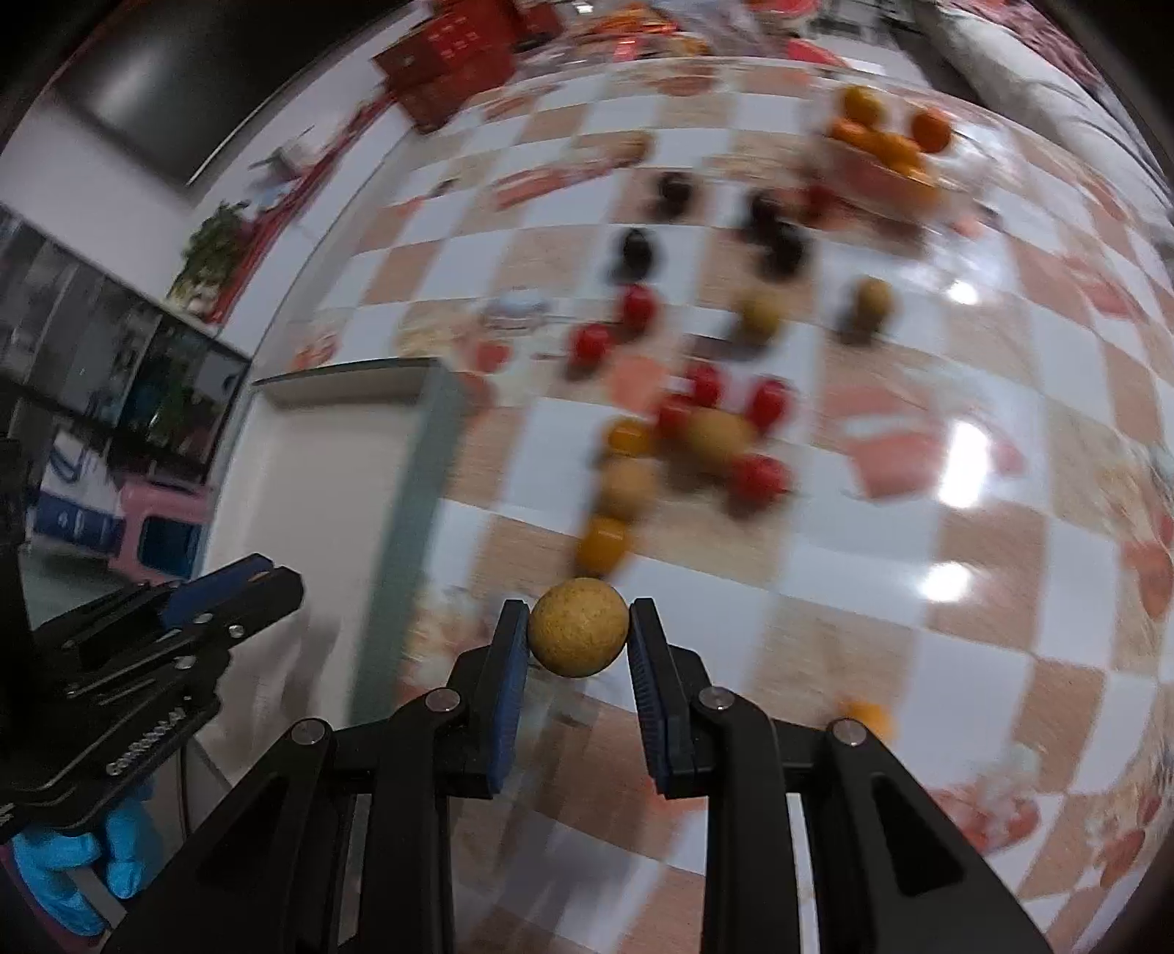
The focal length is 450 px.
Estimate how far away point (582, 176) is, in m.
0.268
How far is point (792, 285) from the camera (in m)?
0.193
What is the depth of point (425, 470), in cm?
20.9
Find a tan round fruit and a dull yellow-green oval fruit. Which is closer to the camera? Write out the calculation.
Tan round fruit: pixel (719, 435), depth ≈ 16.4 cm
Dull yellow-green oval fruit: pixel (577, 634), depth ≈ 10.3 cm
Depths: 10.3 < 16.4
Answer: dull yellow-green oval fruit
